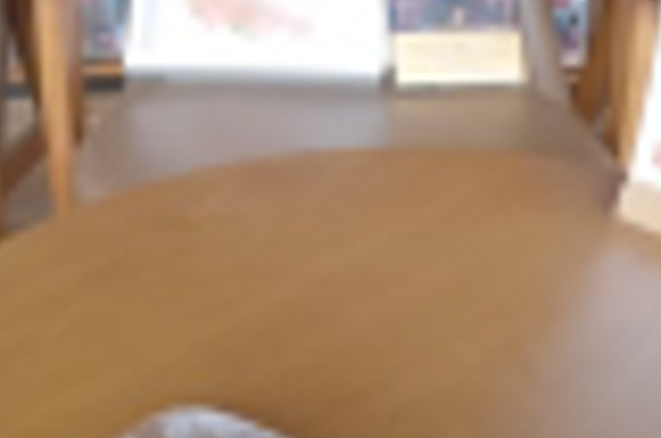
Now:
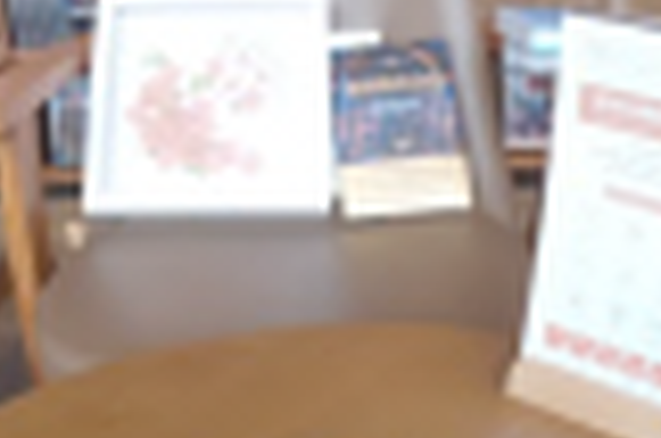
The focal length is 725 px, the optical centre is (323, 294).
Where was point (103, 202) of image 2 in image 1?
[144, 59]
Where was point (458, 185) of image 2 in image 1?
[512, 61]
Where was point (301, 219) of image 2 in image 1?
[351, 84]
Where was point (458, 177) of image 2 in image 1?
[512, 53]
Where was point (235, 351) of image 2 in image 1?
[319, 166]
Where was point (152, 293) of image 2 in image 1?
[200, 144]
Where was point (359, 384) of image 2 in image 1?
[459, 199]
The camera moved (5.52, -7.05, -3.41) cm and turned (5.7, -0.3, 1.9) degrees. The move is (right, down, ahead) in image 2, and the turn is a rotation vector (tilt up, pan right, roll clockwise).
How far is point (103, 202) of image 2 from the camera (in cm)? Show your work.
In image 1: (144, 59)
Lens distortion: too large to triangulate
Depth by eye ≈ 85.2 cm
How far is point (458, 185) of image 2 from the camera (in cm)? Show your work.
In image 1: (512, 61)
Lens distortion: too large to triangulate
Depth by eye ≈ 85.7 cm
